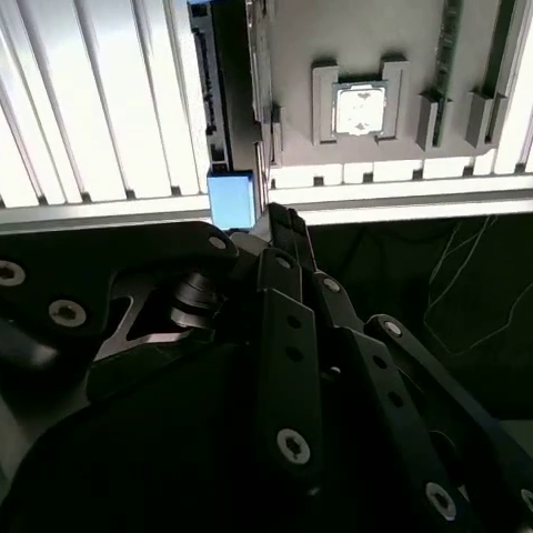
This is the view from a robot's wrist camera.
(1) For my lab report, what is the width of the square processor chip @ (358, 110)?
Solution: 1.4 in.
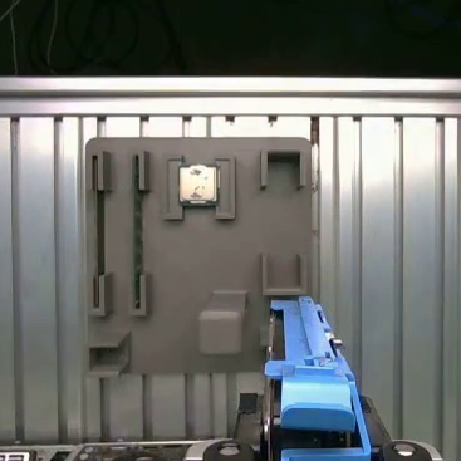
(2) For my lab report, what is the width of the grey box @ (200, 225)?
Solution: 8.0 in.
